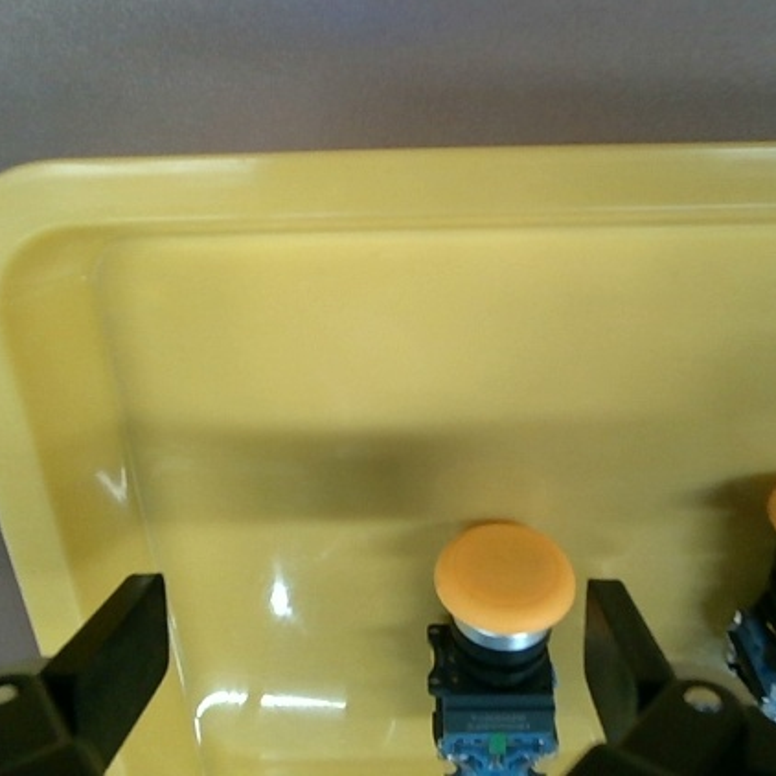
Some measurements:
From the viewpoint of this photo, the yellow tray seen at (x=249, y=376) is 19.4cm away.
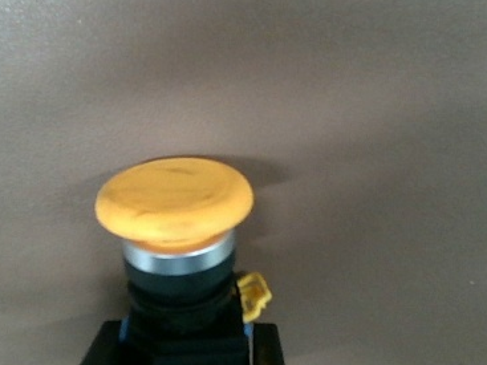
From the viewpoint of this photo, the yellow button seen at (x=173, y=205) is 12.1cm away.
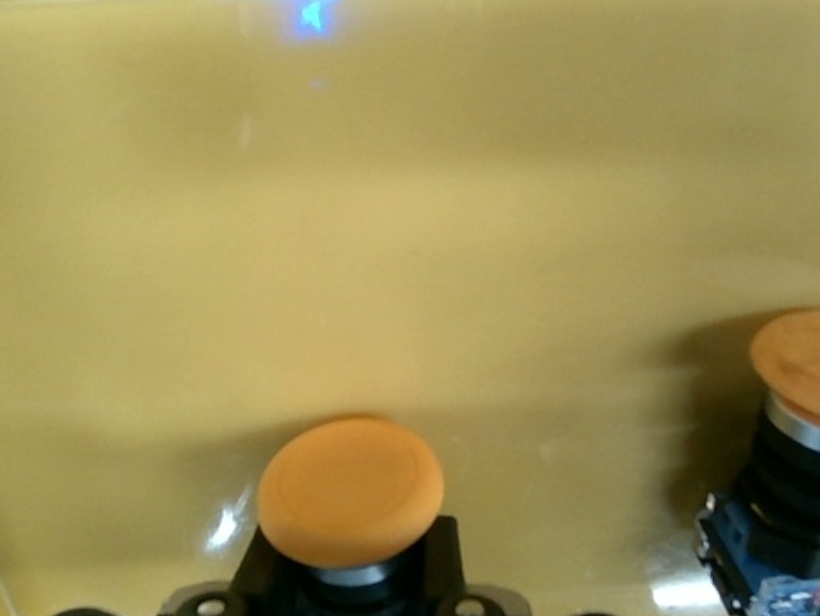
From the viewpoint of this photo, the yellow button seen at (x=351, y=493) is 13.6cm away.
